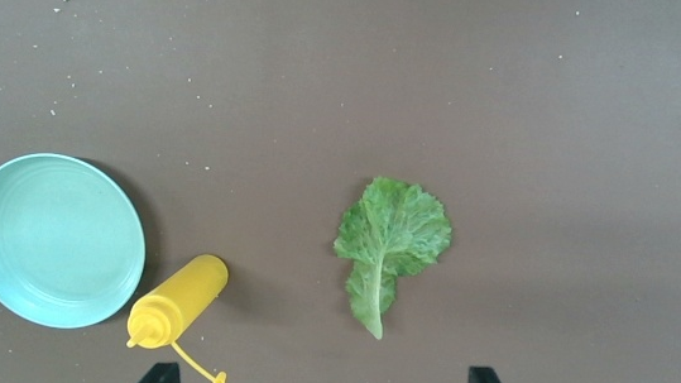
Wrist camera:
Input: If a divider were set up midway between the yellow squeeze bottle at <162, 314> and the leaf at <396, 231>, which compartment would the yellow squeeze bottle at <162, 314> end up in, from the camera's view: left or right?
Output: left
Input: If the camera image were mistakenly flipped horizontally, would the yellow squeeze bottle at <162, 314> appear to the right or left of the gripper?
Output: right
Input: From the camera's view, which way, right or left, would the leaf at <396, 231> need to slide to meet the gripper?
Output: left
